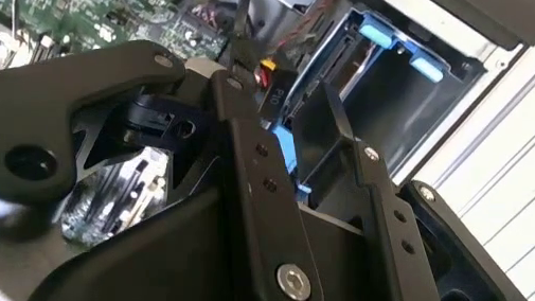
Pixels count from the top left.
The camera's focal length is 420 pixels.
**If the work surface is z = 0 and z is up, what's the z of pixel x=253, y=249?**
approx. 30.0 cm

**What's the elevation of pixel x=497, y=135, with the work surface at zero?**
approx. 0.0 cm

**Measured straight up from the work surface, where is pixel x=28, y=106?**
approx. 28.8 cm

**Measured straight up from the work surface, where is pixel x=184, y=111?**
approx. 25.3 cm

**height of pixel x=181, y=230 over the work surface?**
approx. 29.5 cm

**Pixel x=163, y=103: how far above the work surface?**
approx. 25.6 cm

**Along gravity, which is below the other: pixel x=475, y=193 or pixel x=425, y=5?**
pixel x=475, y=193

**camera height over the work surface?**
approx. 35.5 cm

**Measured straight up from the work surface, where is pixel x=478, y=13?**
approx. 16.7 cm

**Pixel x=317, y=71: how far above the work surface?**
approx. 14.1 cm

